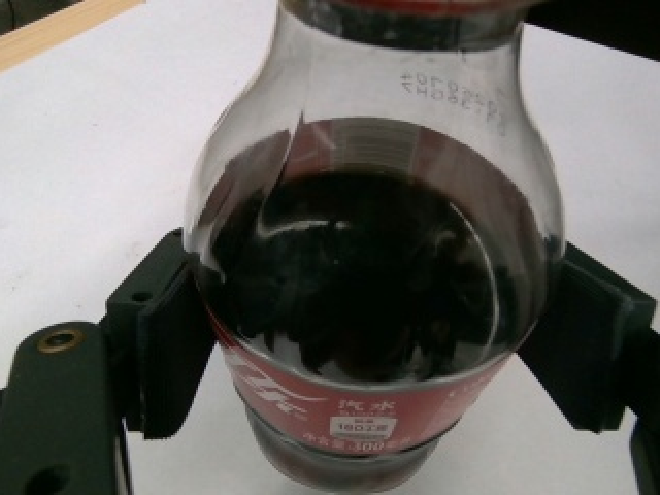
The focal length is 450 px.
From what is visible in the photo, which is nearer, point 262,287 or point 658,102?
point 262,287

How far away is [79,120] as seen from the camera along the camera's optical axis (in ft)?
0.992

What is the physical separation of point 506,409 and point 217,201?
0.568 feet

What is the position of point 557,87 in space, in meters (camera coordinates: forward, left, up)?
(0.348, -0.177, 0.124)

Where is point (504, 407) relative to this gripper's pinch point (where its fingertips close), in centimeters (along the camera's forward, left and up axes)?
(8.3, -6.7, -6.4)

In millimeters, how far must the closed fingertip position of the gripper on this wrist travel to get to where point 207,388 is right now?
118

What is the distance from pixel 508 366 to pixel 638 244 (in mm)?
117

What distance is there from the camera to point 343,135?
6.3 cm

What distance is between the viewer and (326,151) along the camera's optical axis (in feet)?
0.211

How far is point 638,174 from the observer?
290 mm

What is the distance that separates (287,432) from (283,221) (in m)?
0.049

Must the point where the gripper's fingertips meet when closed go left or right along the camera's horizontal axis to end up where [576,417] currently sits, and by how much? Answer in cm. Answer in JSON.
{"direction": "right", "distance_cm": 3.6}

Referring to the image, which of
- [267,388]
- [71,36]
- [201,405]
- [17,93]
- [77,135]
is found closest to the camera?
[267,388]

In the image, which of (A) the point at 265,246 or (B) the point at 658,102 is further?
(B) the point at 658,102

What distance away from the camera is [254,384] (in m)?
0.083

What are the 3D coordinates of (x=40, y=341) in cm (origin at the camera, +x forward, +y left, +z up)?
(6.4, 4.2, -1.4)

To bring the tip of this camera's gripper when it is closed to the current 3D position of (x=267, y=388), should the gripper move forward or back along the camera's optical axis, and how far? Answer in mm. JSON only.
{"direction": "back", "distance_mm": 32}

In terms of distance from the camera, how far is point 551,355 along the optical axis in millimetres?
88

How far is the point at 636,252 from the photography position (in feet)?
0.820

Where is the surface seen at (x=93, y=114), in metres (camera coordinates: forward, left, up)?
(0.307, 0.165, 0.093)

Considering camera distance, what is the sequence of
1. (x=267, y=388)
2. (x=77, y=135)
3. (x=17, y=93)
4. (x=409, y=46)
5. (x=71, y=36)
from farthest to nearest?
(x=71, y=36) > (x=17, y=93) > (x=77, y=135) > (x=267, y=388) > (x=409, y=46)

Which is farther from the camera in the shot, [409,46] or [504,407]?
[504,407]

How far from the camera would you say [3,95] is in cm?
31.5

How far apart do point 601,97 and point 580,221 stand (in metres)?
0.141

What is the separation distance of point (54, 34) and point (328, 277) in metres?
0.439

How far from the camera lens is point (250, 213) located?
0.229 ft

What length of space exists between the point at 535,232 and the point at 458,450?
0.462 feet
